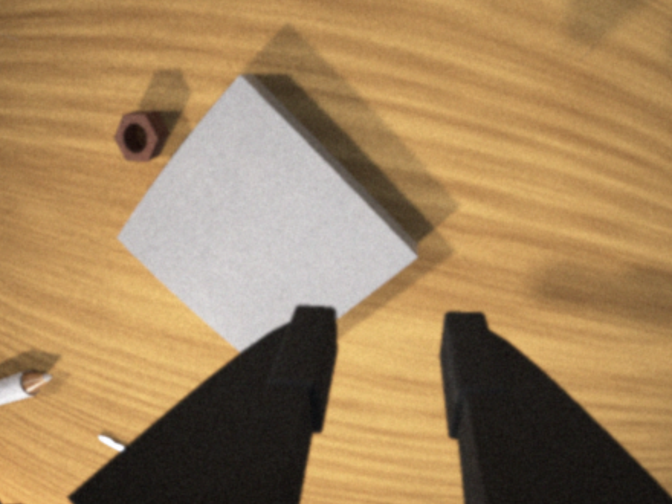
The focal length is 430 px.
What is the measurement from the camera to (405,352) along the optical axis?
0.162 metres

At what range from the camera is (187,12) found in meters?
0.120

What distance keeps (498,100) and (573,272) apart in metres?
0.067

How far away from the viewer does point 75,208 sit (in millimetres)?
158

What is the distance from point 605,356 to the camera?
0.492 feet

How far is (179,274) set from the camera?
0.495ft

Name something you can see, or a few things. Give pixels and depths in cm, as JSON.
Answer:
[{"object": "marker", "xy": [6, 390], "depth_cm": 20.8}, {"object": "nut", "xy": [132, 139], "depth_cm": 13.8}, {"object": "tile", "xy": [261, 222], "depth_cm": 13.7}]

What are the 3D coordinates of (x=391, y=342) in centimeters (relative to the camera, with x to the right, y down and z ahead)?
(2.1, 3.5, 16.1)

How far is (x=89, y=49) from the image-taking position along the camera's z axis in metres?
0.129

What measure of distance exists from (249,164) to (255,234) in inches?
0.91

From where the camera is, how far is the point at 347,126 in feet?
0.422

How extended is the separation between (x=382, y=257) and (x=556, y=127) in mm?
69

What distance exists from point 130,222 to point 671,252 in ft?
0.651

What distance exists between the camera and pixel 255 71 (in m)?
0.125

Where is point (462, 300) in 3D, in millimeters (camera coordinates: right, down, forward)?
(44, 17, 148)
